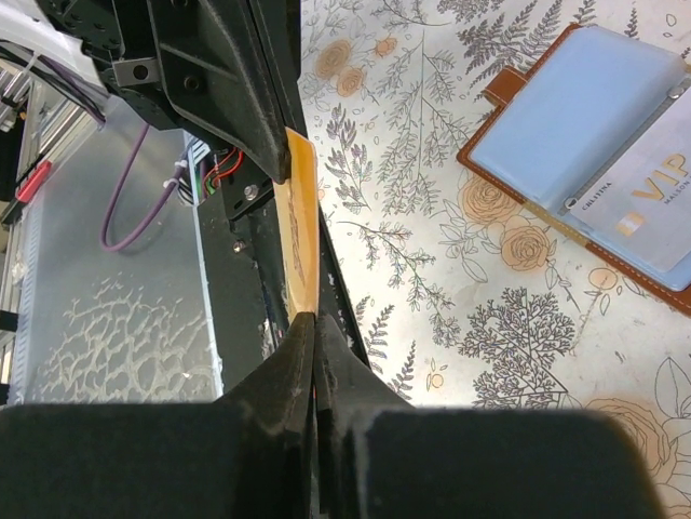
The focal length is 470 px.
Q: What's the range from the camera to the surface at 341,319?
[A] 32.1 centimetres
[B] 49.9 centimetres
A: [A] 32.1 centimetres
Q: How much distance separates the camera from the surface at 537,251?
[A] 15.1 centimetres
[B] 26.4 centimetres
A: [B] 26.4 centimetres
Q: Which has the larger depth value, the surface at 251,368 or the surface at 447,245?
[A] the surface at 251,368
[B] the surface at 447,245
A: [A] the surface at 251,368
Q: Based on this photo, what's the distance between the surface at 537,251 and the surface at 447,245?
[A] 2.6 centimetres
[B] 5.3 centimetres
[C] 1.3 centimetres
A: [B] 5.3 centimetres
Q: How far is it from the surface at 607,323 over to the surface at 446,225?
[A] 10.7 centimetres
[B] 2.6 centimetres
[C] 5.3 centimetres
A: [A] 10.7 centimetres
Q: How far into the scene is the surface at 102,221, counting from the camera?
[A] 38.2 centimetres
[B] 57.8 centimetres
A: [B] 57.8 centimetres
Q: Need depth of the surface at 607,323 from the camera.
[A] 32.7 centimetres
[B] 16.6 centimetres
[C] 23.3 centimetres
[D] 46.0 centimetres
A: [C] 23.3 centimetres
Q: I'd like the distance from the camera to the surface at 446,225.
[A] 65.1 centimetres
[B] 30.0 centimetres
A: [B] 30.0 centimetres
